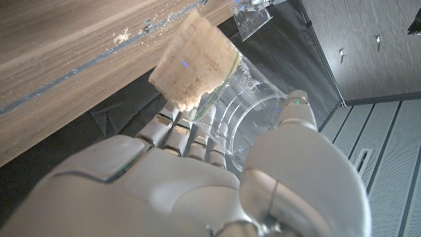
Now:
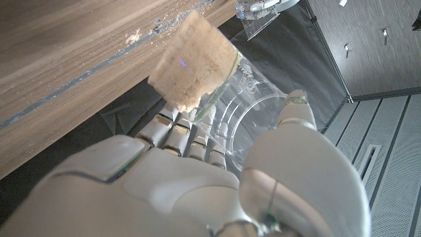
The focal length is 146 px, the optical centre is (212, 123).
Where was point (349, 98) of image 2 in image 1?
[342, 102]
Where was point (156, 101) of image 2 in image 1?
[148, 101]
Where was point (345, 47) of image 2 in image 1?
[340, 52]
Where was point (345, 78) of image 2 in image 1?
[339, 82]
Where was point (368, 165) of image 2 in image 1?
[359, 169]
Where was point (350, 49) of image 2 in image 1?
[344, 54]
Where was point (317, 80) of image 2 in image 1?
[311, 84]
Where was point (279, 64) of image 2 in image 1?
[274, 67]
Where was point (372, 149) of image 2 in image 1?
[364, 152]
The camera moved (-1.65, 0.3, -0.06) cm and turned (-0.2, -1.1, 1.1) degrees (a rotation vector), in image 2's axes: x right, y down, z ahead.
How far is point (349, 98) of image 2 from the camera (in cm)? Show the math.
Same point in image 1: (342, 102)
Lens distortion: small
With the camera's turn undone = (342, 102) rotated by (0.2, 1.1, -1.1) degrees = (347, 99)
Disparity in x = 347 - 349 = -2 px, too small to triangulate
Estimated depth ≈ 106.3 cm
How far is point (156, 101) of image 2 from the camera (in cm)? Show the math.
Same point in image 1: (148, 101)
Lens distortion: small
With the camera's turn undone = (148, 101) rotated by (0.2, 1.1, -1.1) degrees = (151, 102)
Disparity in x = 151 - 156 = -5 px, too small to triangulate
Estimated depth ≈ 55.5 cm
